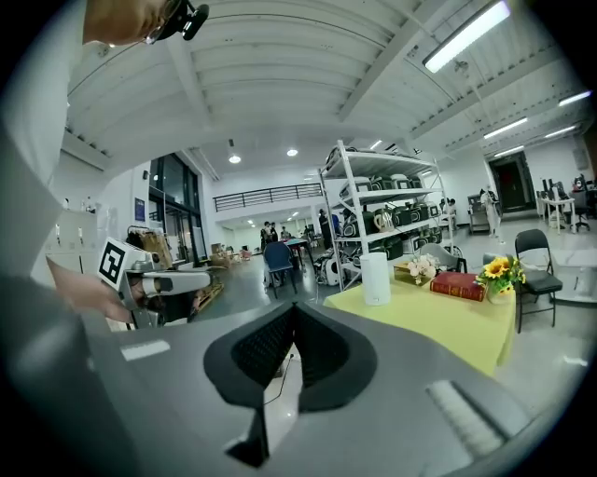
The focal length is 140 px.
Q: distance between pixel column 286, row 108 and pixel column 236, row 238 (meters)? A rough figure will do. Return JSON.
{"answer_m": 6.45}

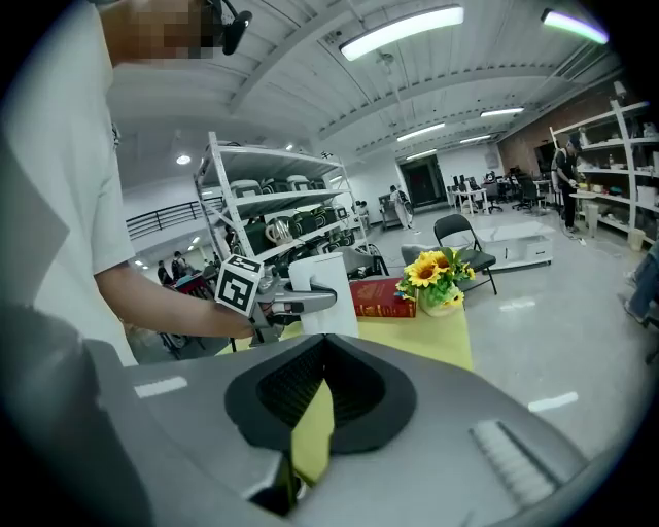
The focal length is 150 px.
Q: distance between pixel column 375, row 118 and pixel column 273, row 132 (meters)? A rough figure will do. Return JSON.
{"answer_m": 2.19}

